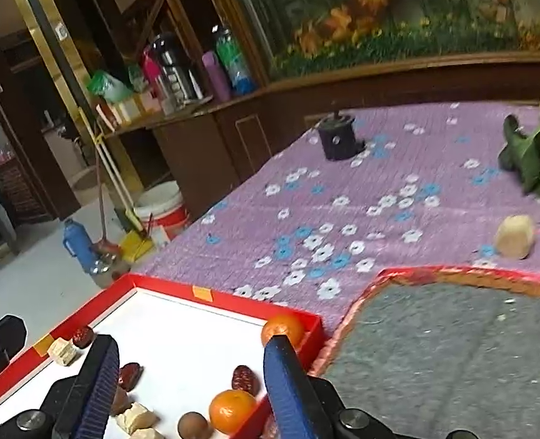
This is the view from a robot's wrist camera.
(1) Am I right that the spot at pixel (137, 259) is closer to the camera than the grey felt mat at pixel (495, 405), or not? Reply YES or NO.
Solution: NO
(2) How far is the spot at pixel (279, 183) to the grey felt mat at pixel (495, 405)? (in centimeters)
Solution: 46.5 cm
(3) The spot at pixel (199, 359) — depth? (in centimeters)
Solution: 31.8 cm
(4) Which has the larger depth value, the spot at pixel (144, 393) or the spot at pixel (82, 424)?
Solution: The spot at pixel (144, 393)
(5) I'd like the distance from the camera to the spot at pixel (138, 142). (in centimeters)
Solution: 223.6 cm
(6) From the camera, how far is the spot at pixel (279, 183)? (in centimeters)
Solution: 61.1 cm
